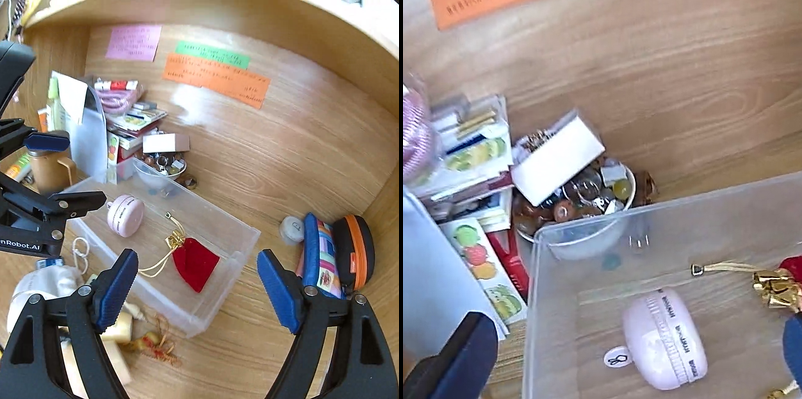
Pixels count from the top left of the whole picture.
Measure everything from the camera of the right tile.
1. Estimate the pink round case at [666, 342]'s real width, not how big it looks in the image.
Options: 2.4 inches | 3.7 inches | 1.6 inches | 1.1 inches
1.6 inches
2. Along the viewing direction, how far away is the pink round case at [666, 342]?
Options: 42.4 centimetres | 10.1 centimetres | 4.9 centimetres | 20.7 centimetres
20.7 centimetres
